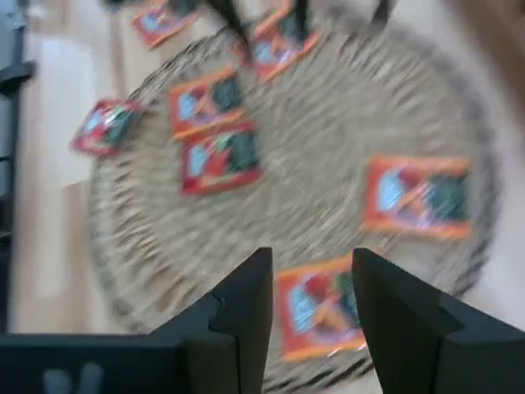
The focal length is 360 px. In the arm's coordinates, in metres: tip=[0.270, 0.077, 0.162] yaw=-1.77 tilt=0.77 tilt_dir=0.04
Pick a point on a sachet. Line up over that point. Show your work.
Sachet: pixel (316, 312)
Spot straight below the gripper: (344, 307)
Offset right in the picture: about -0.020 m
Offset up in the picture: about -0.002 m
Picture right, in the arm's axes = (cos(yaw), sin(yaw)) = (cos(-1.77), sin(-1.77)) = (-0.198, -0.980)
Picture up, in the arm's axes = (-sin(yaw), cos(yaw)) = (0.980, -0.198)
Move = offset right * picture right + offset up * picture up = -0.020 * (-0.198, -0.980) + (-0.002) * (0.980, -0.198) = (0.002, 0.020) m
New position = tip + move = (0.270, 0.077) + (0.002, 0.020) = (0.272, 0.097) m
Distance to move = sqrt(0.002^2 + 0.020^2) = 0.02010 m
Lined up already (within 0.02 m)? 0.02010 >= 0.02, so no
